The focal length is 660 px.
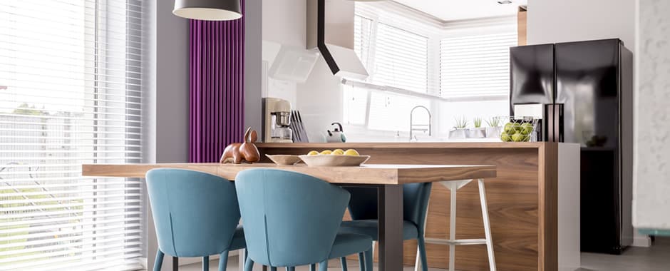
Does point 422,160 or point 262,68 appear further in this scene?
point 262,68

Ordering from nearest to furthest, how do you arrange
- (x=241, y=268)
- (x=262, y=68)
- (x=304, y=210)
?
(x=304, y=210)
(x=241, y=268)
(x=262, y=68)

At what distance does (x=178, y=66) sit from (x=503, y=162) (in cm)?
233

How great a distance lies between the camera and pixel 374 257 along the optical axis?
4.86m

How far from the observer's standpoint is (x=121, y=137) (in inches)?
172

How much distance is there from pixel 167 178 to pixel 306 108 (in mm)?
3406

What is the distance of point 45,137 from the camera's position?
3869 millimetres

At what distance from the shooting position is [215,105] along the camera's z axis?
193 inches

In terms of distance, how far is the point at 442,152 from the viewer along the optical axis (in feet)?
14.7

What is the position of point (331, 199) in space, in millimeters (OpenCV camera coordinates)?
(-12, 234, 2428)

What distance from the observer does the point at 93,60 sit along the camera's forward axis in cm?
422

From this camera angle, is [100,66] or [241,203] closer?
[241,203]

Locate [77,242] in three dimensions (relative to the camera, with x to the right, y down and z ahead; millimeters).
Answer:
(-1583, 655, 4066)

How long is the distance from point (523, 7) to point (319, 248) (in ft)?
18.9

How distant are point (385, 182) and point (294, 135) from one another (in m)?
3.39

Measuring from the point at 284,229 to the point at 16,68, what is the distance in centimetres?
224

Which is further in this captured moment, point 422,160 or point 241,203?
point 422,160

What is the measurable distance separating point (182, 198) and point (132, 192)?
76.3 inches

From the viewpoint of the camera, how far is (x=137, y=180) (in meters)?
4.47

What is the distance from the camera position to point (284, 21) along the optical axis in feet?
18.9

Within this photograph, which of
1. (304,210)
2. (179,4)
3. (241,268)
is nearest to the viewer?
(304,210)

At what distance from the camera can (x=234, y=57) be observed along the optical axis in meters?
5.07

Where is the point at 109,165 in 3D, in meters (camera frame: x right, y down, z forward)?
(-1.04, 0.14, 3.05)
